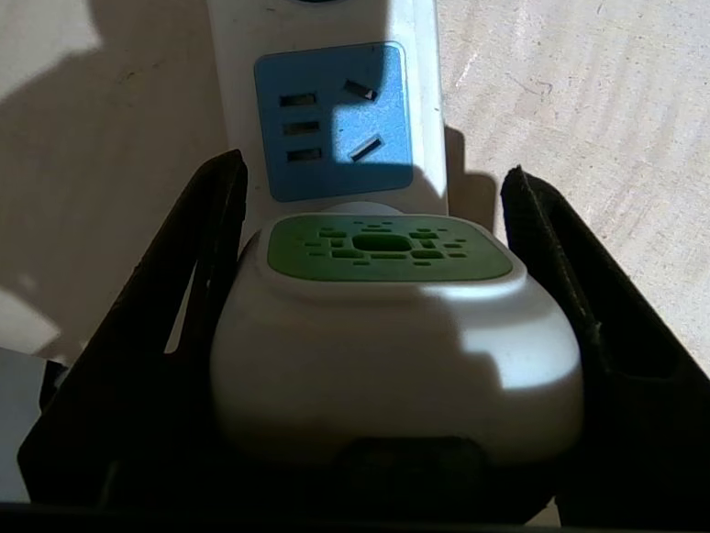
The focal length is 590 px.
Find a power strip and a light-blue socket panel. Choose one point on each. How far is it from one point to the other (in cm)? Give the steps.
Power strip: at (321, 37), depth ≈ 12.0 cm
Light-blue socket panel: at (332, 119), depth ≈ 12.1 cm
Offset in the image plane ≈ 1.7 cm
Depth offset = 12.1 − 12.0 = 0.1 cm
Distance = √(offset in the image plane² + depth offset²) = √(1.7² + 0.1²) = 1.7 cm
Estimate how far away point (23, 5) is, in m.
0.15
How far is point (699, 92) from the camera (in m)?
0.14
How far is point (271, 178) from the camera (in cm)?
12.4
